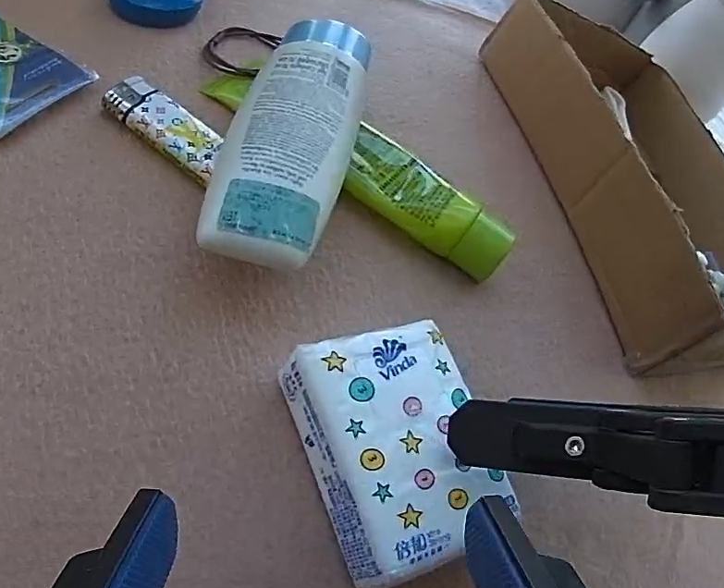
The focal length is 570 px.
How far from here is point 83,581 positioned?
7.3cm

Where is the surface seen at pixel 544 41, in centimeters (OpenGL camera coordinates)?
(11.3, 15.7, -31.6)

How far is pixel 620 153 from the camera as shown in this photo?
271mm

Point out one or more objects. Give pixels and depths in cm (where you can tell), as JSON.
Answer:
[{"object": "patterned lighter", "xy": [166, 136], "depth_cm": 20.6}, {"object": "white lotion bottle", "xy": [287, 145], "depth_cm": 19.1}, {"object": "green tube", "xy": [421, 191], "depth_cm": 23.9}, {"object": "black hair tie", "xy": [240, 43]}, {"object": "open cardboard box", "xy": [643, 182], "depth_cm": 25.9}]

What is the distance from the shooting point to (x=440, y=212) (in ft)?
0.764

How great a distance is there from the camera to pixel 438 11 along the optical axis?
15.70 inches

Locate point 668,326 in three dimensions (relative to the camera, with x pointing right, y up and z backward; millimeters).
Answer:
(149, -13, -250)

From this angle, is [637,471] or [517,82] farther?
[517,82]

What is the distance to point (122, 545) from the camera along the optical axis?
8.3 cm

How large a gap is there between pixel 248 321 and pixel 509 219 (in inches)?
6.21

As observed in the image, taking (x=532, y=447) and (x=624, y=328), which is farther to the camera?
(x=624, y=328)

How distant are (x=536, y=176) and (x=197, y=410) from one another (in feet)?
0.802

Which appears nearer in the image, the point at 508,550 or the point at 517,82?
the point at 508,550

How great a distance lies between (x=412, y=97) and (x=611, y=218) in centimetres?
12.7

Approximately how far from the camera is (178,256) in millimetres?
191

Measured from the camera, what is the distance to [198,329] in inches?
7.09

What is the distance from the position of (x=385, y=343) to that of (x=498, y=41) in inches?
10.77

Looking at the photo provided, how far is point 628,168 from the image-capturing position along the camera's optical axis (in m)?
0.267
